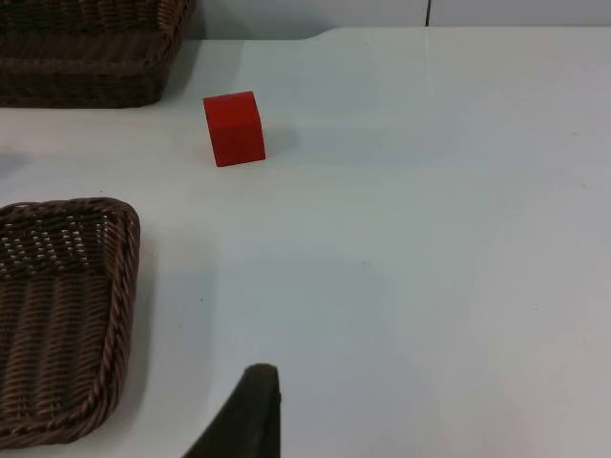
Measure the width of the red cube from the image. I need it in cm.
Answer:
4.7 cm
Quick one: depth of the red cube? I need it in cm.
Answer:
53.7 cm
